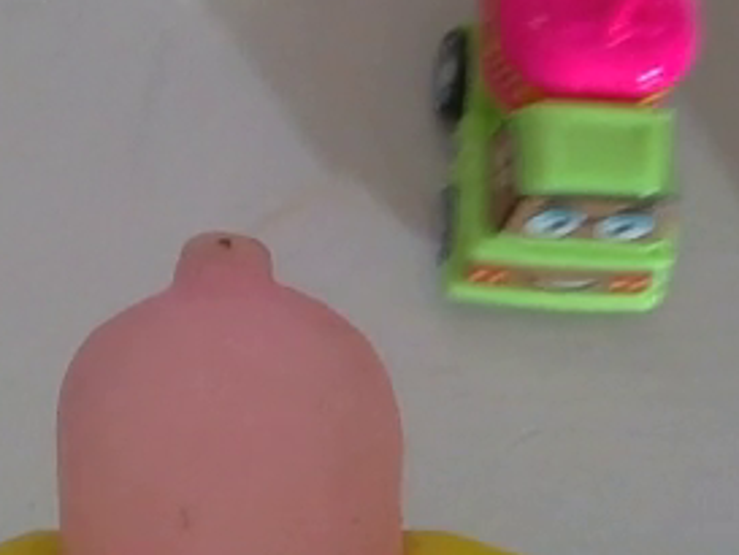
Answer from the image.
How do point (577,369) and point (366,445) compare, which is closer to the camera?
point (366,445)
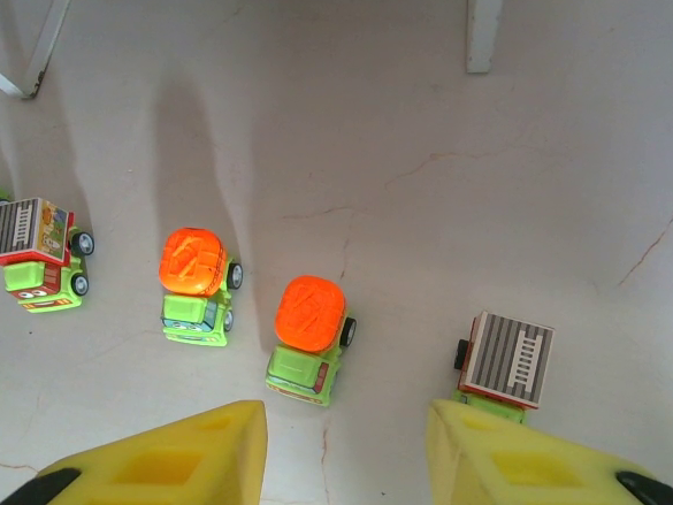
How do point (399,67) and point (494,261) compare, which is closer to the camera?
point (494,261)
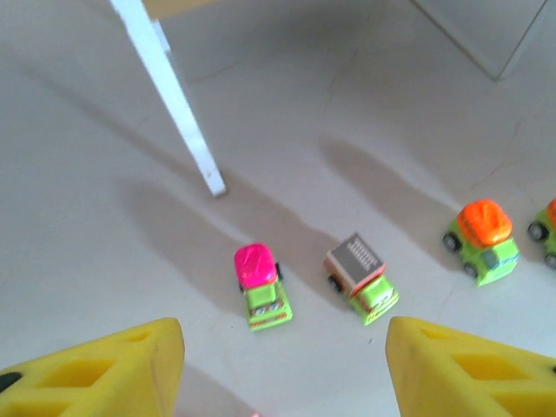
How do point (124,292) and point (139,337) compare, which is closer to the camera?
point (139,337)
